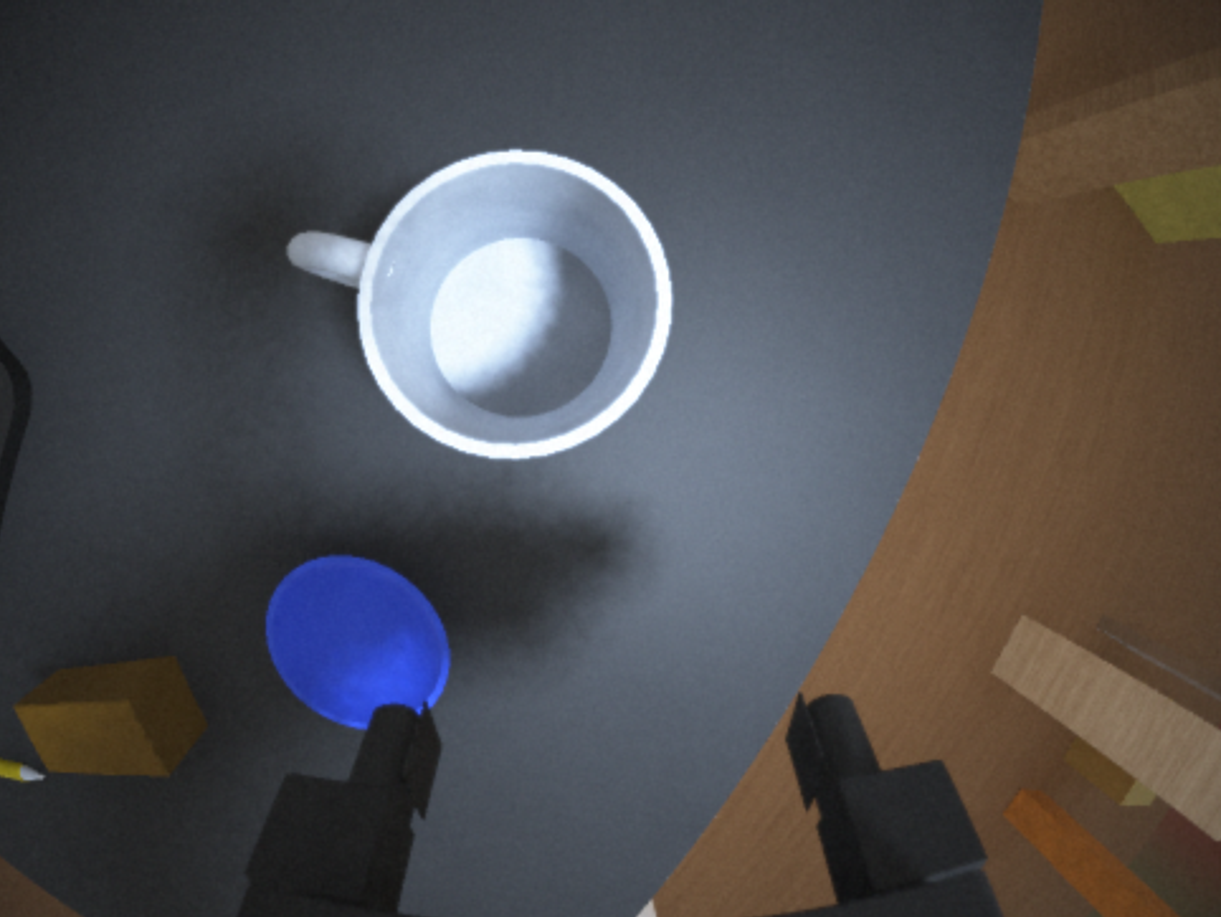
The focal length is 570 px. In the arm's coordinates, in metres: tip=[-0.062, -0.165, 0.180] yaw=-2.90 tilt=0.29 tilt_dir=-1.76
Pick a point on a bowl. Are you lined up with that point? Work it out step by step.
Bowl: at (355, 639)
Where the gripper would land: (574, 562)
Offset right in the picture: about -0.095 m
Offset up in the picture: about -0.029 m
Picture right, in the arm's axes = (cos(yaw), sin(yaw)) = (cos(-2.90), sin(-2.90)) = (-0.971, -0.239)
Picture up, in the arm's axes = (-sin(yaw), cos(yaw)) = (0.239, -0.971)
Move = offset right * picture right + offset up * picture up = -0.095 * (-0.971, -0.239) + (-0.029) * (0.239, -0.971) = (0.085, 0.051) m
Target = tip + move = (-0.062, -0.165) + (0.085, 0.051) = (0.023, -0.114) m
Length of the move = sqrt(0.085^2 + 0.051^2) = 0.099 m
Lined up (within 0.02 m)? 0.099 >= 0.02, so no
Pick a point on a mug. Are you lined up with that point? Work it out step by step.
Mug: at (507, 302)
Where the gripper would land: (574, 562)
Offset right in the picture: about -0.022 m
Offset up in the picture: about 0.102 m
Picture right, in the arm's axes = (cos(yaw), sin(yaw)) = (cos(-2.90), sin(-2.90)) = (-0.971, -0.239)
Picture up, in the arm's axes = (-sin(yaw), cos(yaw)) = (0.239, -0.971)
Move = offset right * picture right + offset up * picture up = -0.022 * (-0.971, -0.239) + 0.102 * (0.239, -0.971) = (0.046, -0.094) m
Target = tip + move = (-0.062, -0.165) + (0.046, -0.094) = (-0.016, -0.259) m
Length of the move = sqrt(0.046^2 + (-0.094)^2) = 0.105 m
Lined up (within 0.02 m)? 0.105 >= 0.02, so no
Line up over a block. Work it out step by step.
Block: at (112, 718)
Where the gripper would land: (574, 562)
Offset right in the picture: about -0.212 m
Offset up in the picture: about -0.054 m
Picture right, in the arm's axes = (cos(yaw), sin(yaw)) = (cos(-2.90), sin(-2.90)) = (-0.971, -0.239)
Picture up, in the arm's axes = (-sin(yaw), cos(yaw)) = (0.239, -0.971)
Move = offset right * picture right + offset up * picture up = -0.212 * (-0.971, -0.239) + (-0.054) * (0.239, -0.971) = (0.193, 0.103) m
Target = tip + move = (-0.062, -0.165) + (0.193, 0.103) = (0.131, -0.062) m
Length of the move = sqrt(0.193^2 + 0.103^2) = 0.219 m
Already lined up (within 0.02 m)? 0.219 >= 0.02, so no
